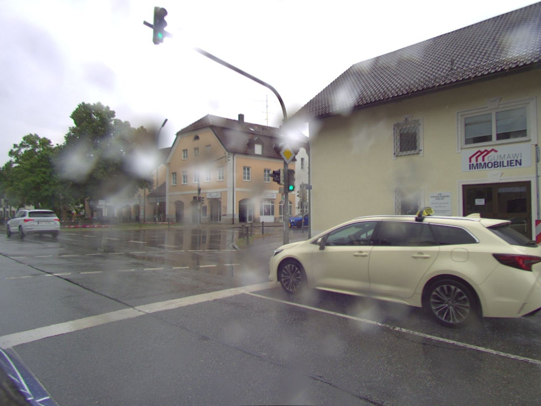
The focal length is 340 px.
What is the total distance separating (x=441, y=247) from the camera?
4.37 m

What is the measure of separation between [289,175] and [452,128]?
31.1m

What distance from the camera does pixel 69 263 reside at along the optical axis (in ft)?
32.4

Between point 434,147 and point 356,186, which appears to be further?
point 356,186

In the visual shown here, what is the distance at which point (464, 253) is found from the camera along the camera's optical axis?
415cm

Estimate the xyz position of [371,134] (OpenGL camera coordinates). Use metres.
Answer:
(4.68, 3.09, -15.46)

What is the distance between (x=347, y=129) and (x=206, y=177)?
27477 millimetres

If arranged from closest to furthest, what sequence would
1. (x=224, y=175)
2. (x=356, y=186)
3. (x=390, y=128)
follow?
1. (x=390, y=128)
2. (x=356, y=186)
3. (x=224, y=175)

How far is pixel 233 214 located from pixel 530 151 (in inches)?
1180

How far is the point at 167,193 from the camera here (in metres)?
45.8

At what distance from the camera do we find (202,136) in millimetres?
41547

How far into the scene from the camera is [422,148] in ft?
45.2

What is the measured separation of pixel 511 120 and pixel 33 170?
56.9 metres

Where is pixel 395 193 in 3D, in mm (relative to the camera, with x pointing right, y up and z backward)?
(5496, 410, -14612)

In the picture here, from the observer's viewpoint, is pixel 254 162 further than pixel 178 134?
No

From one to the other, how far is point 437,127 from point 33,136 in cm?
6788

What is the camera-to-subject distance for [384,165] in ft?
49.1

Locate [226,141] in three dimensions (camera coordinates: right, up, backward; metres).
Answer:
(-5.05, 6.92, -39.60)

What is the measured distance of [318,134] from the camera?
695 inches

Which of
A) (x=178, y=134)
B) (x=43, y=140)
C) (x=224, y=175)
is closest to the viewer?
(x=224, y=175)

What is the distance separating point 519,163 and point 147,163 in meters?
36.3

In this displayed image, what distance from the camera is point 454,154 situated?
1293 centimetres

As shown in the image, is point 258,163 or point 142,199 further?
point 142,199
